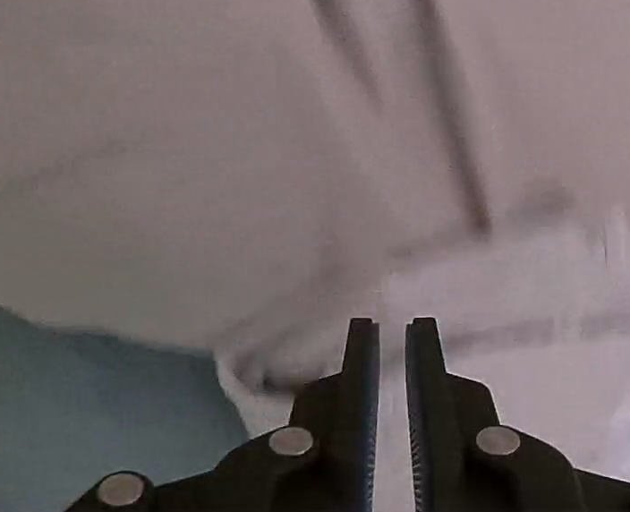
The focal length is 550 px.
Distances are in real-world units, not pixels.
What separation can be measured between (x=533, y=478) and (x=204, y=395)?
14.0 cm

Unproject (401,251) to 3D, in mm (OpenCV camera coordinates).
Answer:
(28, -1, 178)

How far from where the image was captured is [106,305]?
0.16m

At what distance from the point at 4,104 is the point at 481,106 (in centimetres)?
15.2

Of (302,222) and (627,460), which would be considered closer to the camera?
(302,222)

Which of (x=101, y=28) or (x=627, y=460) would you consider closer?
(x=101, y=28)

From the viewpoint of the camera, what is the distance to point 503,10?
6.70 inches

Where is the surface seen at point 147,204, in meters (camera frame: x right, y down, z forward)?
(-0.048, -0.013, 0.150)

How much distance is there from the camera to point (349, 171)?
166 millimetres

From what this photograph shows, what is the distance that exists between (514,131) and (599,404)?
15.4cm

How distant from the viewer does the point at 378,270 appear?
0.580ft

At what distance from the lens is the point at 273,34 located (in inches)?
5.80

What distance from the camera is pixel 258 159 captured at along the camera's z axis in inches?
6.14

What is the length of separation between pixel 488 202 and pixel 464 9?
68 mm

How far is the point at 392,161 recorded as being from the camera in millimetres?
171

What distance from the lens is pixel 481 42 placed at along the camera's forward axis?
169mm

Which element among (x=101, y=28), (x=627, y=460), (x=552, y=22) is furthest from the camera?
(x=627, y=460)

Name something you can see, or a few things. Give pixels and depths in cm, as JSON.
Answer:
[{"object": "pale blue-white garment", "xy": [556, 329], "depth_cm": 21.6}]
